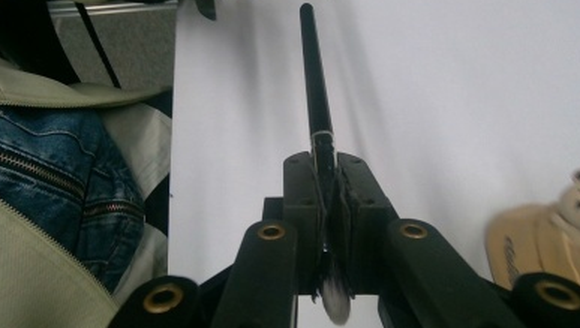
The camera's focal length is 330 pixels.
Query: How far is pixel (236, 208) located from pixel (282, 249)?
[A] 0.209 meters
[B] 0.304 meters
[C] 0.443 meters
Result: [A] 0.209 meters
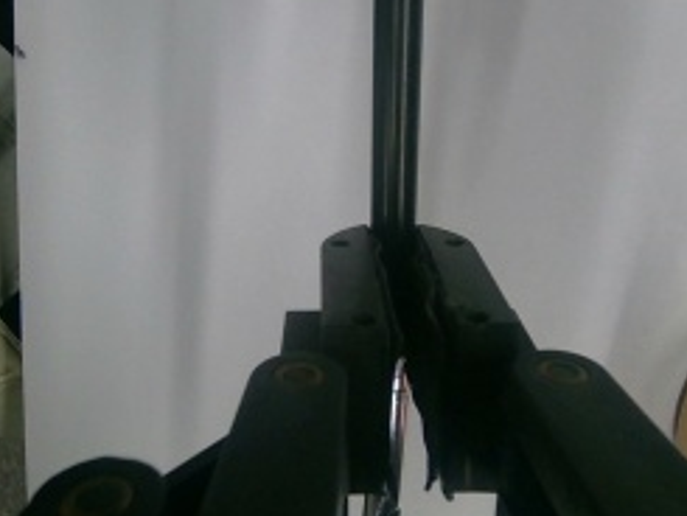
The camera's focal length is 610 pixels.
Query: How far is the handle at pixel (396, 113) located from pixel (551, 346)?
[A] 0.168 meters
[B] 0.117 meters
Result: [A] 0.168 meters
